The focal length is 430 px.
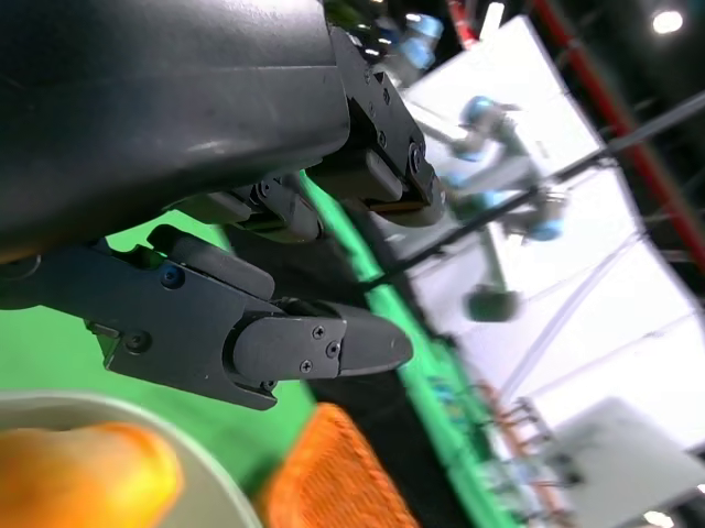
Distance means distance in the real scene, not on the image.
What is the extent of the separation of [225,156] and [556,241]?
6.437 feet

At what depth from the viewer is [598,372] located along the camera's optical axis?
1826mm

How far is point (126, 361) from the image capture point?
0.08 m

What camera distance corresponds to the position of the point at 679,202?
317.5 cm

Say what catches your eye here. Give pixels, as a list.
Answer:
- bun [77,477]

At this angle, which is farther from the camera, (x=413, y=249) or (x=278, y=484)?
(x=413, y=249)

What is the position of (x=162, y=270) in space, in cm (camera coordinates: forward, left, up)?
(8.6, 3.9, -0.1)

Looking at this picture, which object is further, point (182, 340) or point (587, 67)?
point (587, 67)

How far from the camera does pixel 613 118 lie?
3.27 metres

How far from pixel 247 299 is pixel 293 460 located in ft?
0.78

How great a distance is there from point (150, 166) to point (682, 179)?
159.13 inches

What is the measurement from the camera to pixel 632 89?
10.460ft

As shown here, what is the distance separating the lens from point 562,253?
1844 millimetres

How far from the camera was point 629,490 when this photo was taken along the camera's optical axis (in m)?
1.12

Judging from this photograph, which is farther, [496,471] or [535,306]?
[535,306]

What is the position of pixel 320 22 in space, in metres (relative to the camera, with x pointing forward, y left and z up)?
(0.086, 0.008, 0.049)

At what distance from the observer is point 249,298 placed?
101mm

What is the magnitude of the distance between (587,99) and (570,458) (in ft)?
11.04
